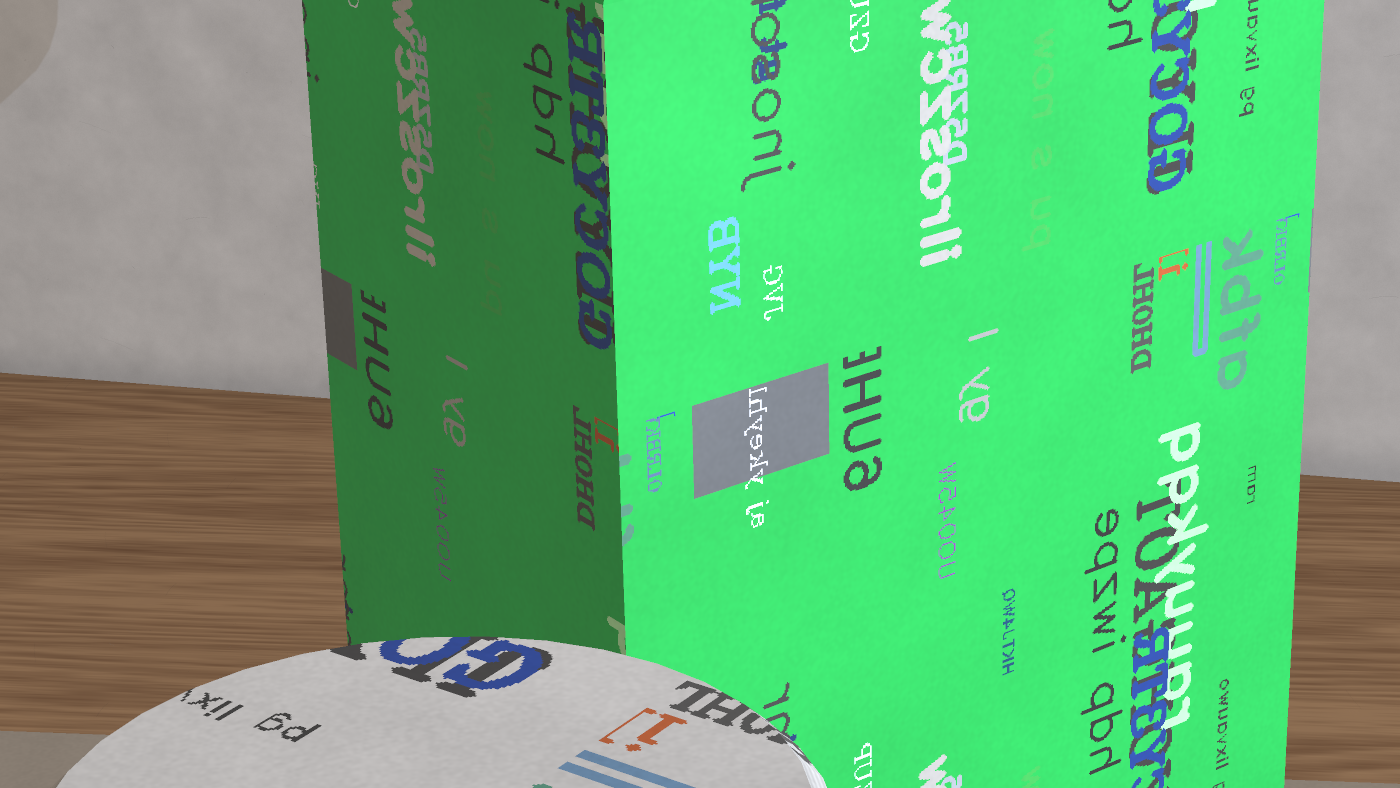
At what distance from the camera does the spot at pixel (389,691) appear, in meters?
0.32
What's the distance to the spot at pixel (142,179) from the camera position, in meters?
2.93
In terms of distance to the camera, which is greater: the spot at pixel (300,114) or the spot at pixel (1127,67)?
spot at pixel (300,114)
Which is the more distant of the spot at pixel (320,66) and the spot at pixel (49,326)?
spot at pixel (49,326)
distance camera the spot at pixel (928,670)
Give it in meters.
0.41
